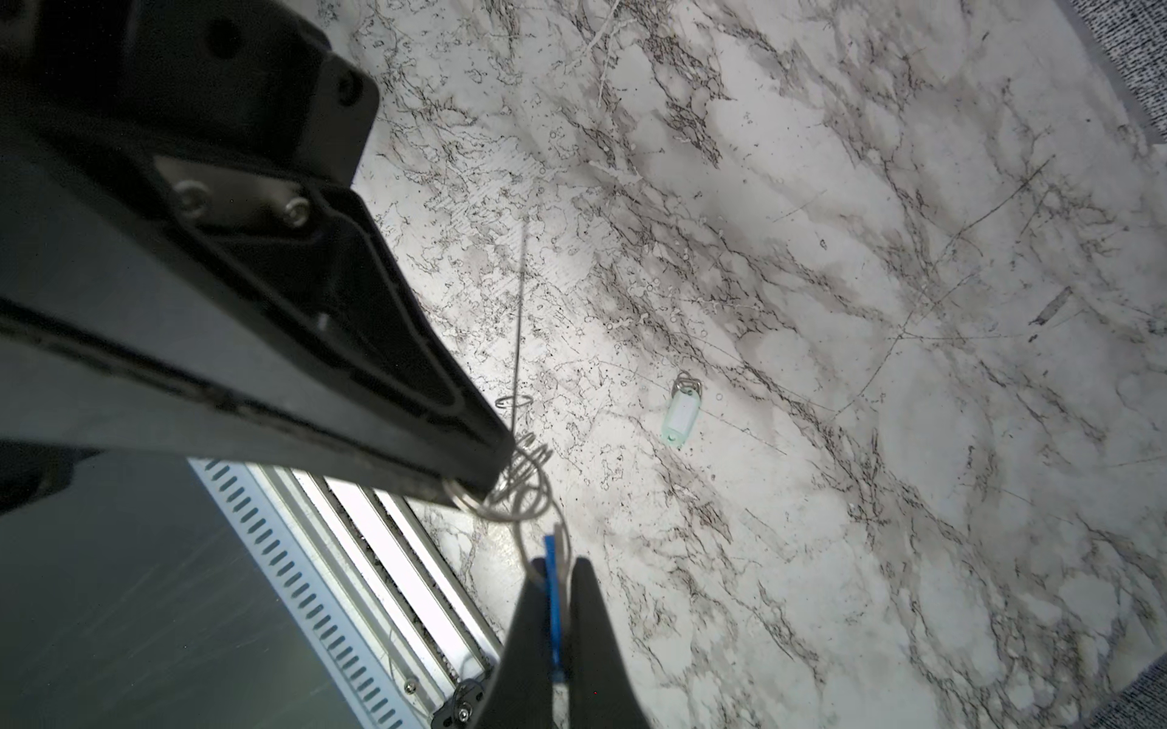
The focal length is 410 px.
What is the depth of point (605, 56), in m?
0.357
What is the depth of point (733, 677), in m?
0.357
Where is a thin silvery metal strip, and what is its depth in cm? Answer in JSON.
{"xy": [362, 679], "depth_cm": 35.8}
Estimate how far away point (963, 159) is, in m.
0.355
